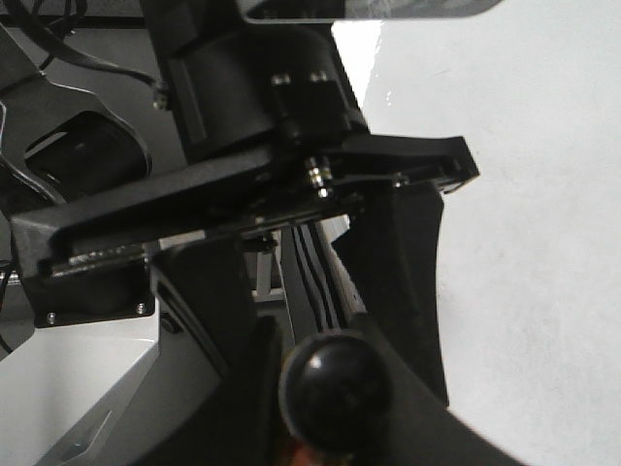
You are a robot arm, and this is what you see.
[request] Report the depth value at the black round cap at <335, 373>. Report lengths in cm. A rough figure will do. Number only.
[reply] 7
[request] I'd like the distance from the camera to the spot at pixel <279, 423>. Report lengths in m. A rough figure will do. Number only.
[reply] 0.09
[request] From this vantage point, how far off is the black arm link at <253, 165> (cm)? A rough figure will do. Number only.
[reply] 13
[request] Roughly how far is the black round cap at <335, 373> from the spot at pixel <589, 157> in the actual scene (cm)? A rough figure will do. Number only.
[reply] 27
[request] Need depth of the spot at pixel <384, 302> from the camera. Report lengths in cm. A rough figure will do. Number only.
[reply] 16
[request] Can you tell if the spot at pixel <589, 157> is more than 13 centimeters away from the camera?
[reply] yes
